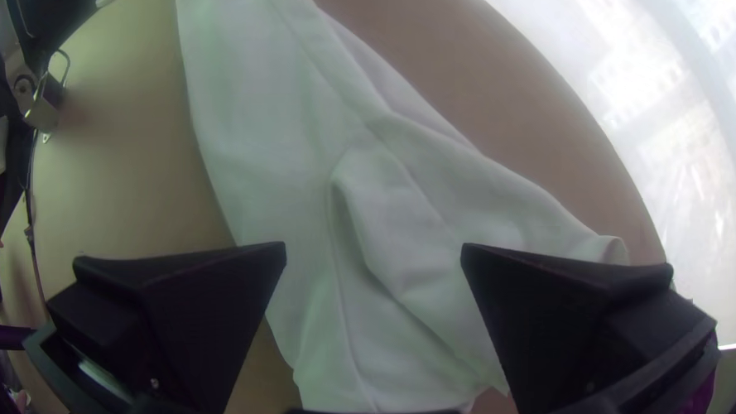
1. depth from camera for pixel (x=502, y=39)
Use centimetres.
Approximately 28.6 cm.
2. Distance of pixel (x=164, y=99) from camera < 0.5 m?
Yes.
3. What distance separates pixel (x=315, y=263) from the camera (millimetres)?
Approximately 207 mm.
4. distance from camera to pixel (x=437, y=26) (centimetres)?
Approximately 28.1 cm.
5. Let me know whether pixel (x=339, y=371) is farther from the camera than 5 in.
Yes.
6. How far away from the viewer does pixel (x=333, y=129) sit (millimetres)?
Approximately 225 mm.
